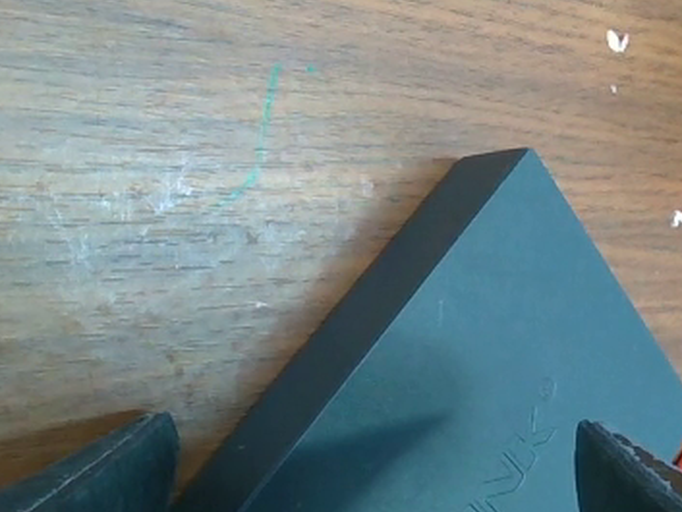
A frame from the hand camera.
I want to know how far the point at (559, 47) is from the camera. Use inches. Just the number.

8.3

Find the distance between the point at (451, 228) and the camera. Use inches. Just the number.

6.5

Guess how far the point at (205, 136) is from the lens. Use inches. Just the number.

6.3

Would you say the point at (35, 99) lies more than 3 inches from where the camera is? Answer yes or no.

yes

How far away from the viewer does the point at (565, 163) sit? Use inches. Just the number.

8.4

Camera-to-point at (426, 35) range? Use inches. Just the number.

7.4

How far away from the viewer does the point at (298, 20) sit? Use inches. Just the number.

6.7

